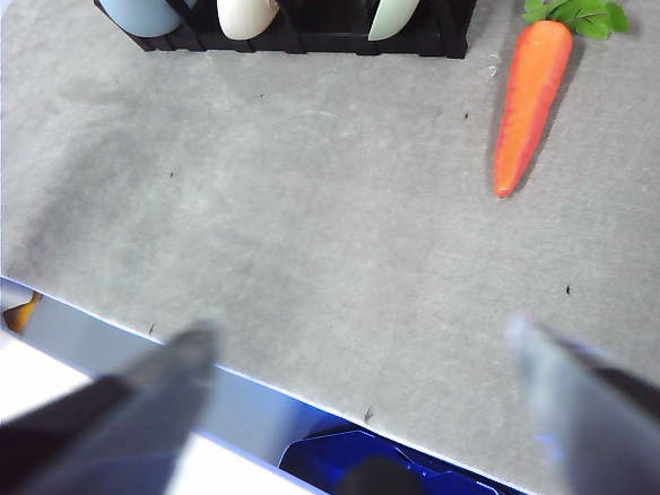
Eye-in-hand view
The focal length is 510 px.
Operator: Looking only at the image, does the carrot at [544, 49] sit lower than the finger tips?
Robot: No
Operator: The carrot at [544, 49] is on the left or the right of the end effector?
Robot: Right
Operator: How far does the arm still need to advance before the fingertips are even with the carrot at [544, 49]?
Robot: 11 inches
